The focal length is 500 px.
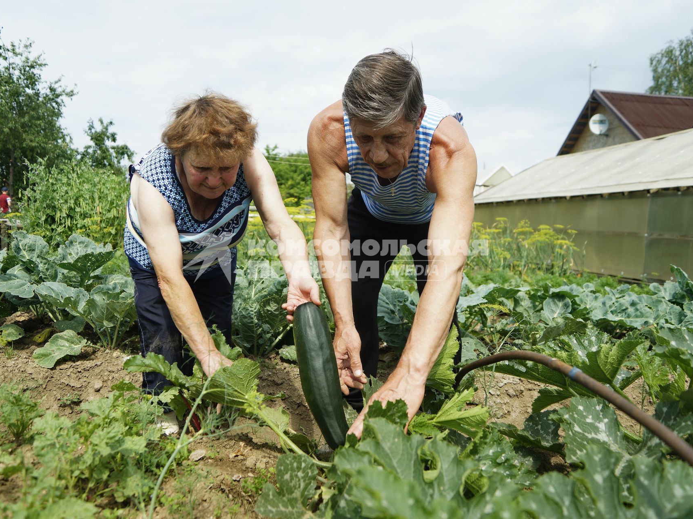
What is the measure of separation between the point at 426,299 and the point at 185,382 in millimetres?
1033

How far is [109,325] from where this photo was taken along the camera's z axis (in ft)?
11.4

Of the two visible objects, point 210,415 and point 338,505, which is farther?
point 210,415

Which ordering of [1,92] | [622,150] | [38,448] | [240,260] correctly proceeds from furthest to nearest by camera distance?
[1,92]
[622,150]
[240,260]
[38,448]

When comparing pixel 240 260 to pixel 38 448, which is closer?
pixel 38 448

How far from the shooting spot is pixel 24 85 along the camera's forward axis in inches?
1104

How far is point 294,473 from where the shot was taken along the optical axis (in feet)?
5.42

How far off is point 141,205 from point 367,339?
1549 mm

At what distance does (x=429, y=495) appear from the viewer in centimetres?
128

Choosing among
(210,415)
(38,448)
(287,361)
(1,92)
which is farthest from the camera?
(1,92)

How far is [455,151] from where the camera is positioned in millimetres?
2360

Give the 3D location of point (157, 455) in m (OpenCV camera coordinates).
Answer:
(-0.71, 0.73, 1.85)

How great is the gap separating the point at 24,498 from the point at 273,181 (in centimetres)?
185

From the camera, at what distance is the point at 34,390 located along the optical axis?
2.82 metres

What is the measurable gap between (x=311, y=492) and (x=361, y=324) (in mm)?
1546

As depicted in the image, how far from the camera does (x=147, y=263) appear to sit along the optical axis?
2791mm

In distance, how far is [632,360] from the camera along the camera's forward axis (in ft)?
8.69

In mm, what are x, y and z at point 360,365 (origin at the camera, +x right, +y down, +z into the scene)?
(67, 520, 2468)

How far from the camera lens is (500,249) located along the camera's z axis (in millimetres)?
8399

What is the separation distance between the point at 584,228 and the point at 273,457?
34.1ft

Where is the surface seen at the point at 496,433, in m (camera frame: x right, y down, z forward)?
(0.53, 0.61, 1.77)

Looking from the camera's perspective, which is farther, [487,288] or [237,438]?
[487,288]

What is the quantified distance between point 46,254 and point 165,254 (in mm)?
2272
